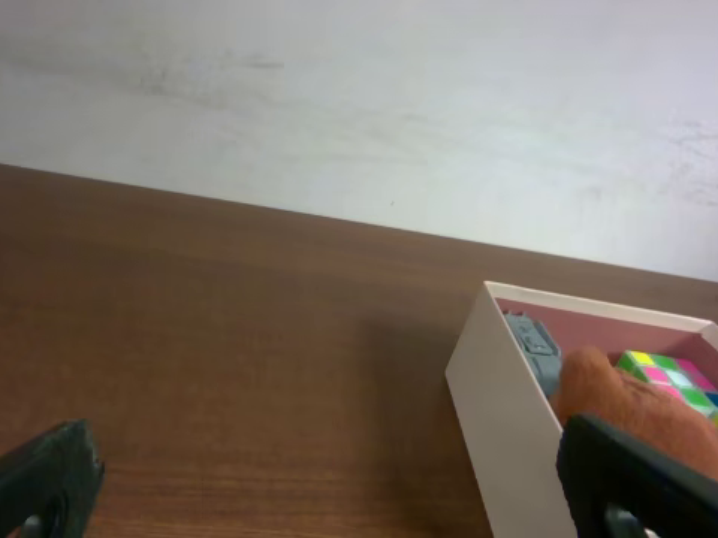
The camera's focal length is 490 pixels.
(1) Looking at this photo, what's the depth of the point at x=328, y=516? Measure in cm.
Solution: 27.1 centimetres
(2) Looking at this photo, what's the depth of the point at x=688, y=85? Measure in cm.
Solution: 60.1 centimetres
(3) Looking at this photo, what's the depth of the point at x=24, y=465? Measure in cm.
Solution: 7.1 centimetres
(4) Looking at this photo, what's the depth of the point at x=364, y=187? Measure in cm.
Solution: 61.8 centimetres
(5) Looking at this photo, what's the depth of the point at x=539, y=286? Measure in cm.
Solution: 59.6 centimetres
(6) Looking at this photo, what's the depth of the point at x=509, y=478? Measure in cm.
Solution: 27.8 centimetres
